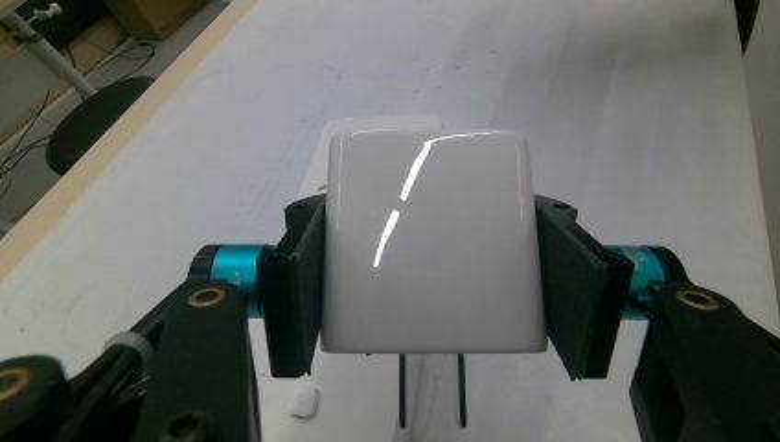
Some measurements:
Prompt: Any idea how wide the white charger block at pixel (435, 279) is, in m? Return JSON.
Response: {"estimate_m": 0.049}

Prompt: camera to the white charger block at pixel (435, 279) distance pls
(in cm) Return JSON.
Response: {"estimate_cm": 9.1}

